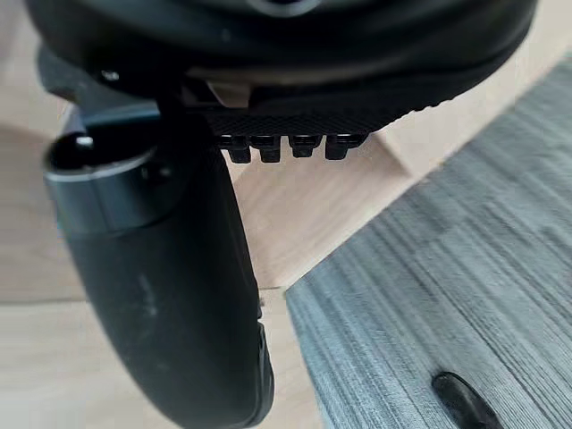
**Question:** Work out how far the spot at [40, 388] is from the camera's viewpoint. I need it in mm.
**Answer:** approximately 279 millimetres

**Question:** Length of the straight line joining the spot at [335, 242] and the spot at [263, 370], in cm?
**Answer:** approximately 58.1 centimetres

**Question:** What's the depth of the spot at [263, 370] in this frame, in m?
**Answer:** approximately 0.083 metres

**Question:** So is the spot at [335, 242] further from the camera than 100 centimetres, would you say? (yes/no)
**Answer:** no

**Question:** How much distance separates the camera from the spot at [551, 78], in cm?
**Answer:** approximately 48.6 centimetres

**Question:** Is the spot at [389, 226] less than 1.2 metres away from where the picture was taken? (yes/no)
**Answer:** yes

